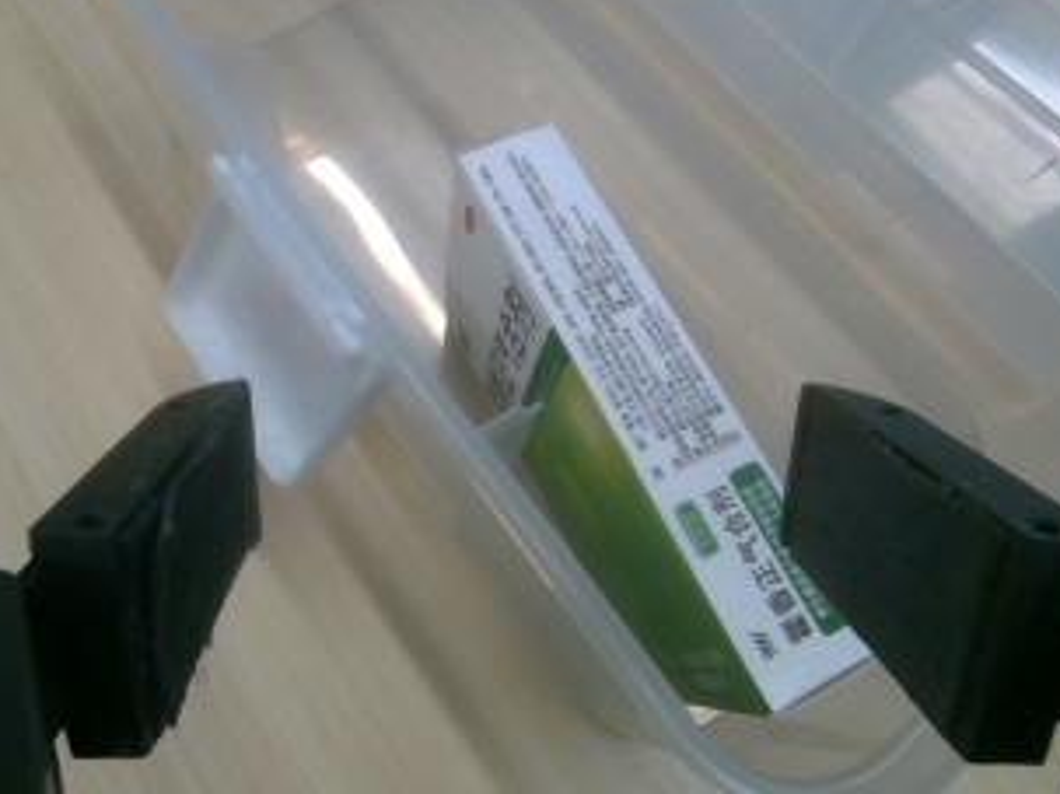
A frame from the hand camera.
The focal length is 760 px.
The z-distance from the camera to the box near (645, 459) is 156 mm.
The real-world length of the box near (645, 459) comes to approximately 135 mm.
